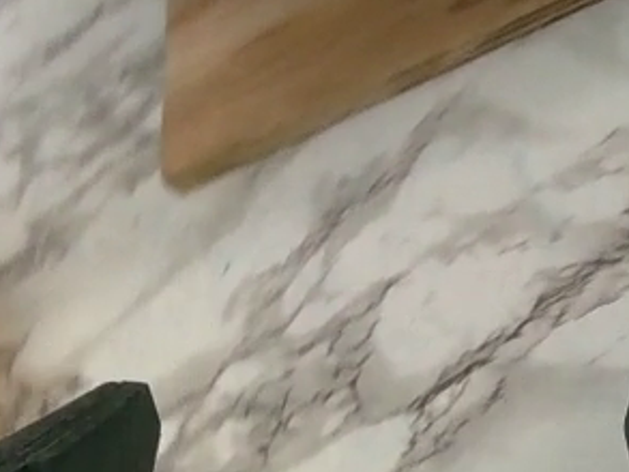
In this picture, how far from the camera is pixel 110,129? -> about 46.7 centimetres
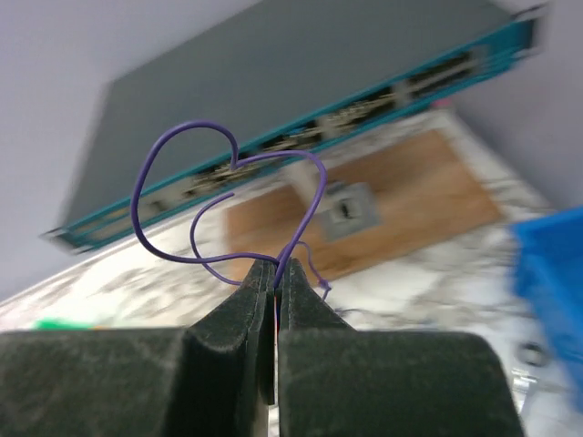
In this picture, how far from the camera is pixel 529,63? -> about 47.4 centimetres
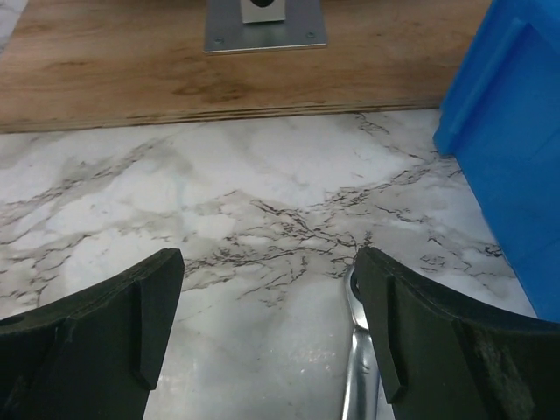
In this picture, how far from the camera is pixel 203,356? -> about 18.1 centimetres
